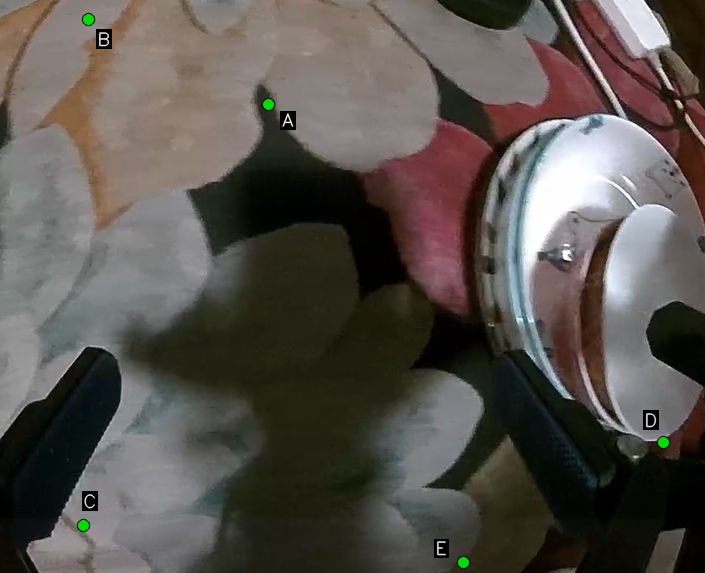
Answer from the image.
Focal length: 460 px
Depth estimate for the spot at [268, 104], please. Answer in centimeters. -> about 22.6 centimetres
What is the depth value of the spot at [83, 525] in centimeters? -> about 17.0 centimetres
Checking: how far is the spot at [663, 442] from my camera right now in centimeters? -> about 29.6 centimetres
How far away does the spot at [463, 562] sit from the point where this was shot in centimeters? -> about 22.7 centimetres
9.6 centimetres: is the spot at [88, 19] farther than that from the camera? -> yes
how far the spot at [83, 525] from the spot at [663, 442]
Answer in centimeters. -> about 40.0 centimetres
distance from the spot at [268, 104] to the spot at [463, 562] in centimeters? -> about 28.2 centimetres
